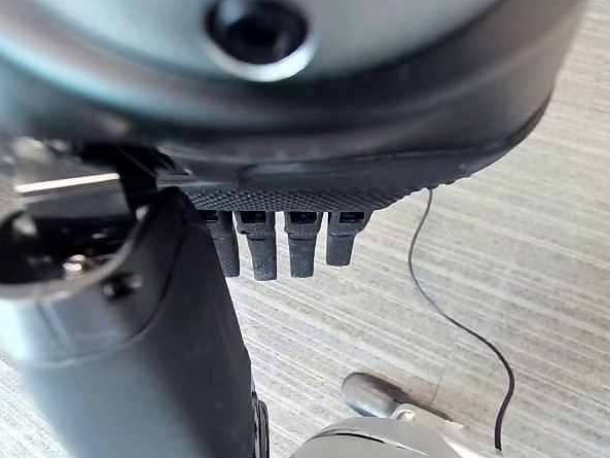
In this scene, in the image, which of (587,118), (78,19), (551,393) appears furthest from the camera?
(587,118)

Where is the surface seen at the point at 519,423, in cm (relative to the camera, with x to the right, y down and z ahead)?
(32.0, 29.0, 46.0)

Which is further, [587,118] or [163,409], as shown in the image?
[587,118]

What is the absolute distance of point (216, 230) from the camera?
0.443 ft

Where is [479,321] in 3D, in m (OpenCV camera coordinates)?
(0.278, 0.148, 0.497)

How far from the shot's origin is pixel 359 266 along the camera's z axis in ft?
1.826

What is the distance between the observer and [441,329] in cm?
50.7

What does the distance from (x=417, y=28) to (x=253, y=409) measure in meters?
0.100

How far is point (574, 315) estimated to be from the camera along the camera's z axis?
475mm

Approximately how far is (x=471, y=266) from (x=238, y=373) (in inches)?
20.68

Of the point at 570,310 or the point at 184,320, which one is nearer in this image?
the point at 184,320

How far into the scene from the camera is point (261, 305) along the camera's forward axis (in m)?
0.580

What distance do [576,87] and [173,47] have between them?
2.439ft

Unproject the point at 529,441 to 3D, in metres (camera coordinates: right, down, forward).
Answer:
(0.331, 0.313, 0.454)

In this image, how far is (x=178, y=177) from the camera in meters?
0.067

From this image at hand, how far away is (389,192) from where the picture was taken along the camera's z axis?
0.271 ft

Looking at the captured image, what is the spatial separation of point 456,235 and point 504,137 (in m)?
0.512

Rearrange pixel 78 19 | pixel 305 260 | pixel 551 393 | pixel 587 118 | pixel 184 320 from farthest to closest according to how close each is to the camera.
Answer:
pixel 587 118 > pixel 551 393 > pixel 305 260 > pixel 184 320 > pixel 78 19

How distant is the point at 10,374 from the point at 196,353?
97.8cm

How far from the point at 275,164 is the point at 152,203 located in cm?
2.5

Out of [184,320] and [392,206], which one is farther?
[392,206]

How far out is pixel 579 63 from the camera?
561mm

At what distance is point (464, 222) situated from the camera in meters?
0.534
